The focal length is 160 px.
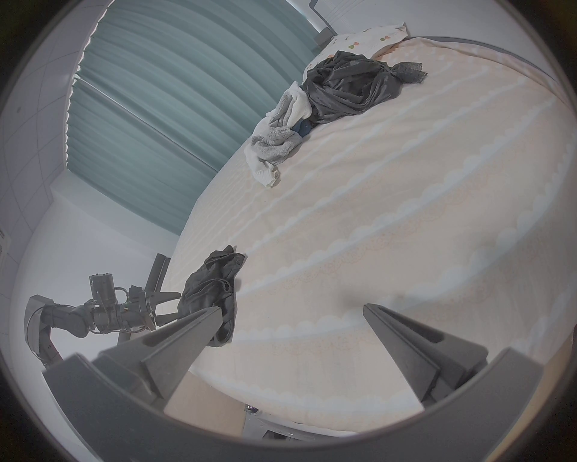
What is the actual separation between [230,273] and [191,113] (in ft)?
5.60

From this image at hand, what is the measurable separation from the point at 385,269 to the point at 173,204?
2575 millimetres

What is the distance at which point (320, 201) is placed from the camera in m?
0.22

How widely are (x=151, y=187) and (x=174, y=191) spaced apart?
359 mm

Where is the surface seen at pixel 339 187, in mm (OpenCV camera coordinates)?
(71, -61, 207)

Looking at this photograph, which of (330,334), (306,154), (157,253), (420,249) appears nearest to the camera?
(420,249)

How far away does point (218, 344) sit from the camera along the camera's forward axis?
0.22 meters

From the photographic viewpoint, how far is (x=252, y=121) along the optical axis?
1297 millimetres

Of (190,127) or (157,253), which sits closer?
(190,127)

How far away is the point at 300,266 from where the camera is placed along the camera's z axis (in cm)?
19.3

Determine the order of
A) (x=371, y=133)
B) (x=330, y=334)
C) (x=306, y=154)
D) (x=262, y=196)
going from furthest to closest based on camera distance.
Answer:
(x=262, y=196) → (x=306, y=154) → (x=371, y=133) → (x=330, y=334)

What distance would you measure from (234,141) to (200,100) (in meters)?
0.53

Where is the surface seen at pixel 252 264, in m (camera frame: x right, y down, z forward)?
(-0.063, 0.059, 0.270)

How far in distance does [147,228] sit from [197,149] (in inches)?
67.82

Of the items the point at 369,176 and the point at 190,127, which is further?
the point at 190,127

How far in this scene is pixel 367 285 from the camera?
0.13 m

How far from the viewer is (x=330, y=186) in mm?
221

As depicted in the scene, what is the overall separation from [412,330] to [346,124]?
0.34m

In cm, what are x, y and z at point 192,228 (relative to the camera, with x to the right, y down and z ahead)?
(-63.8, -2.1, 93.9)

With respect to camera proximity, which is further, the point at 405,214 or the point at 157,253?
the point at 157,253

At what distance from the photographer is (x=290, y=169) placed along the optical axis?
0.34m

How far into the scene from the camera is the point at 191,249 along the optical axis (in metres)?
0.69

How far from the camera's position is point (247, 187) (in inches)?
18.84
